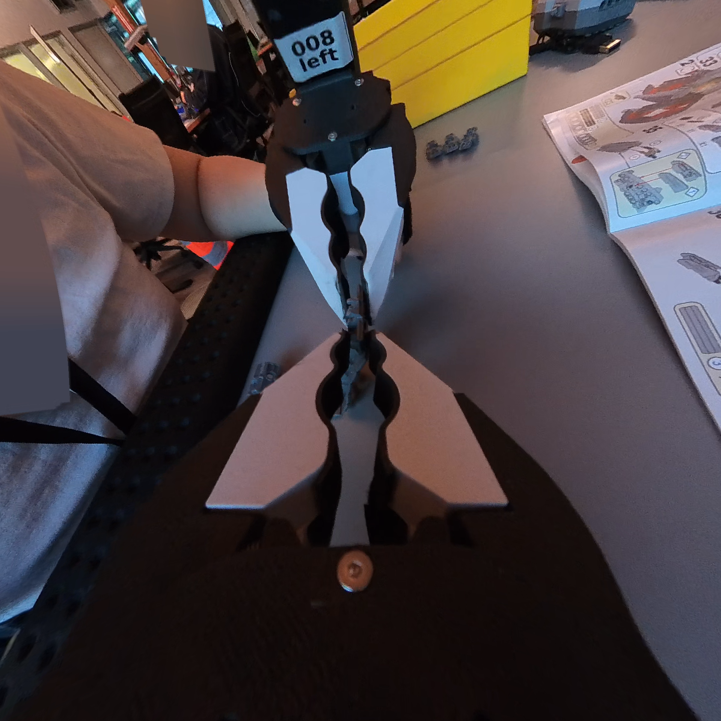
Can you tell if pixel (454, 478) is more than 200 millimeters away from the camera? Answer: No
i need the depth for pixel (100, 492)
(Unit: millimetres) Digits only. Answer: 222
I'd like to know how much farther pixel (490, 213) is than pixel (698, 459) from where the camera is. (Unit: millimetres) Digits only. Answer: 130
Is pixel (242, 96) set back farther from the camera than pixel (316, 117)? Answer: Yes
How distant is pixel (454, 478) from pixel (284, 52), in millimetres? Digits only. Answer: 231
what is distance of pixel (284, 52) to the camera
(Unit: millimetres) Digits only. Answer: 168
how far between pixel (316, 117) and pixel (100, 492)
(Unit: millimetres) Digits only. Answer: 297
